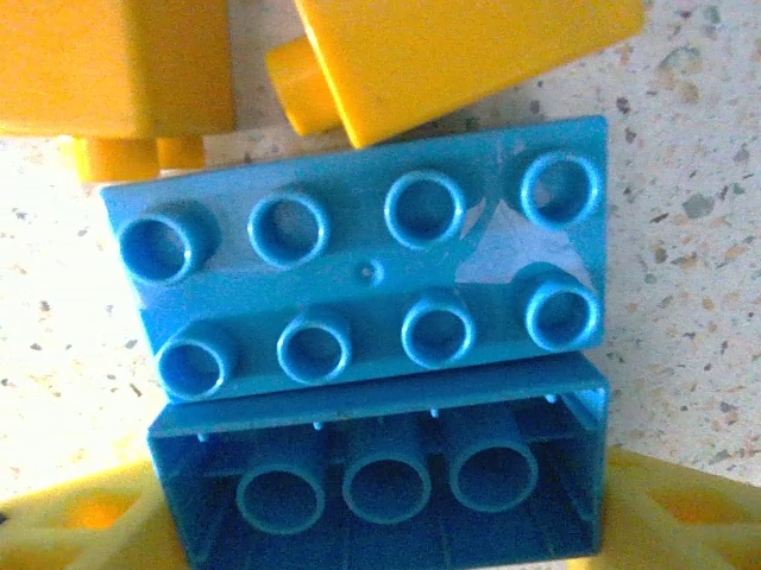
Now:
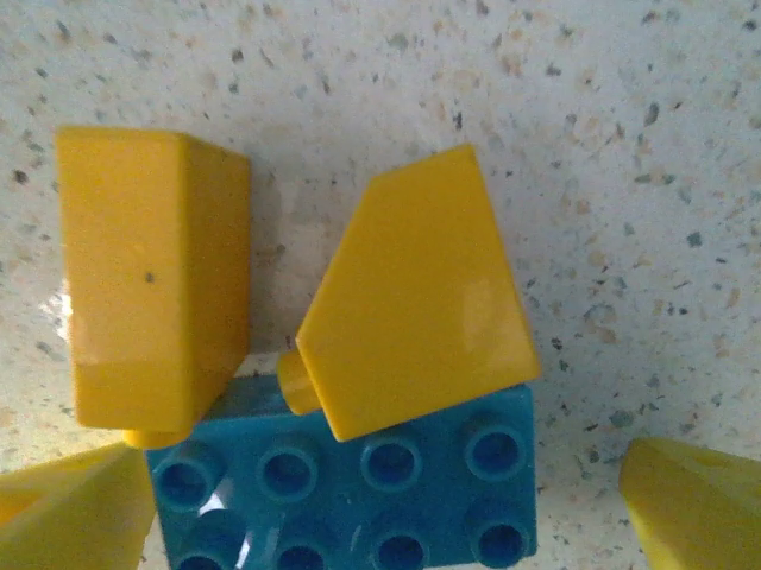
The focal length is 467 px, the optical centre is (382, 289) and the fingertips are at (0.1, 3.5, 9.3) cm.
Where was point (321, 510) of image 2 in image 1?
[337, 285]
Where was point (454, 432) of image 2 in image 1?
[507, 166]
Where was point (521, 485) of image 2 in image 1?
[591, 235]
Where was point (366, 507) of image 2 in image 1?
[395, 277]
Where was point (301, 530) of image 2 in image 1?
[312, 309]
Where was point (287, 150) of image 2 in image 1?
out of view
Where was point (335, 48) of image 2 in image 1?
out of view
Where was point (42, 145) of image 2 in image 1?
out of view
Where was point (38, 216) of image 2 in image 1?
out of view
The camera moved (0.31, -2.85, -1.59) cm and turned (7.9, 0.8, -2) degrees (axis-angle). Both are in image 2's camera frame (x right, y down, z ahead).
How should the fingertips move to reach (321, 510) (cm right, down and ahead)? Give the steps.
In image 1: (337, 285)
Lens distortion: small
With the camera's turn undone = (337, 285) rotated by (-7.9, -0.8, 2) degrees = (329, 348)
Disparity in y = 348 - 510 = -162 px
Pixels from centre = 348 - 289 = 59 px
Depth = (focal length * move down - pixels from centre * move ahead) / disparity = (467 * (-2.85) - 59 * (-1.59)) / (-162) = (-1330.95 - (-93.81)) / (-162) = -1237.14 / (-162) = 7.6 cm
Right of the camera = (x - centre x) * depth / focal length = (321 - 382) * 7.6 / 467 = -1.0 cm
Down from the camera = (y - centre y) * depth / focal length = (510 - 289) * 7.6 / 467 = 3.6 cm
From the fingertips = (right, down, depth) - fingertips = (-1.0, 3.6, 7.6) - (0.1, 3.5, 9.3) = (-1.1, 0.1, -1.7) cm
Between the fingers? yes
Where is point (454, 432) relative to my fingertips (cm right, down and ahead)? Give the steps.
In image 1: (507, 166)
Lens distortion: small
With the camera's turn undone = (507, 166) rotated by (-7.9, -0.8, 2) degrees = (500, 237)
Disparity in y = 237 - 432 = -195 px
Pixels from centre = 237 - 289 = -52 px
Depth = (focal length * move down - pixels from centre * move ahead) / disparity = (467 * (-2.85) - (-52) * (-1.59)) / (-195) = (-1330.95 - 82.68) / (-195) = -1413.63 / (-195) = 7.2 cm
Right of the camera = (x - centre x) * depth / focal length = (454 - 382) * 7.2 / 467 = 1.1 cm
Down from the camera = (y - centre y) * depth / focal length = (432 - 289) * 7.2 / 467 = 2.2 cm
From the fingertips = (right, down, depth) - fingertips = (1.1, 2.2, 7.2) - (0.1, 3.5, 9.3) = (1.0, -1.3, -2.1) cm
Between the fingers? no
